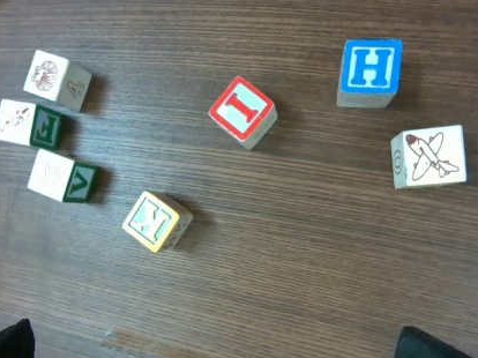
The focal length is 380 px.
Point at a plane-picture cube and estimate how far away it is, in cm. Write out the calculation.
Location: (428, 156)
Endpoints: (426, 128), (431, 185)
Size in the image = √((431 - 426)² + (185 - 128)²) = 57 px
True size ≈ 3.1 cm
Depth = focal length × true size / size in the image = 380 × 3.1 / 57 = 20.7 cm
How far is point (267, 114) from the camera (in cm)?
22.4
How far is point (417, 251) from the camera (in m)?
0.23
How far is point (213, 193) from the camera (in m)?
0.26
